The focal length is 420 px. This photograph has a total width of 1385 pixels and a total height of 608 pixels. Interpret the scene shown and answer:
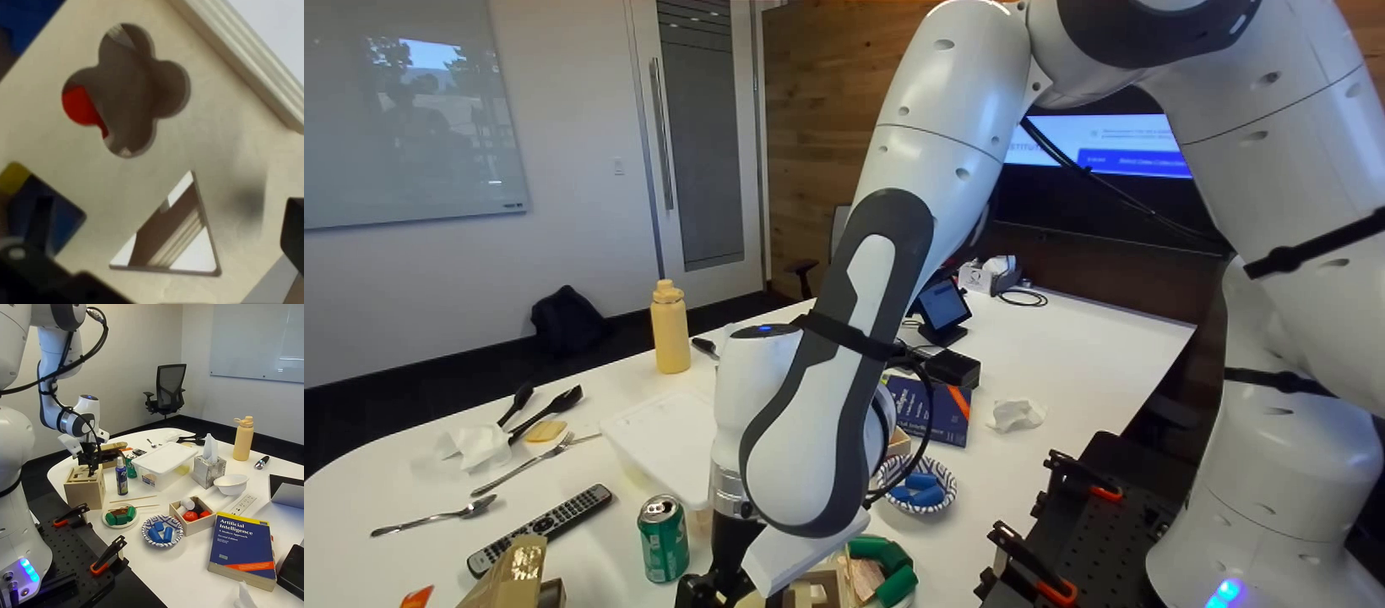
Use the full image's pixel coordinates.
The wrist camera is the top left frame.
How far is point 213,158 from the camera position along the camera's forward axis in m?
0.163

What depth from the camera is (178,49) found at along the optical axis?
14.8 cm

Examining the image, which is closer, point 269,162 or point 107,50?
point 269,162

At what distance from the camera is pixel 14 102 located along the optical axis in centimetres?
13.1

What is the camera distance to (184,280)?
16.8 centimetres

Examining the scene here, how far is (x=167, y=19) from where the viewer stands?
0.144 metres

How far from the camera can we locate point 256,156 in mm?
171

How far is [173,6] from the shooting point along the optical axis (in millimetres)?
143

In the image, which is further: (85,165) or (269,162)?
(269,162)

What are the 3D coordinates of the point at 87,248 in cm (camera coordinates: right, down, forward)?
(-2.3, 3.5, 15.0)

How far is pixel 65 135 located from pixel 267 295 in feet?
0.917

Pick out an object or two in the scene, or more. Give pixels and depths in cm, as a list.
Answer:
- lid (99, 186): 14.8 cm

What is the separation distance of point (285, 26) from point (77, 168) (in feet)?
0.751

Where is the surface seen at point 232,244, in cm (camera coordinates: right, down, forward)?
(3.1, 3.7, 17.4)

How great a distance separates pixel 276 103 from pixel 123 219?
69mm

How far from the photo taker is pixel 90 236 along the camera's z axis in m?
0.150

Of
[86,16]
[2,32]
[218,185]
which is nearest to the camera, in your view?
[86,16]
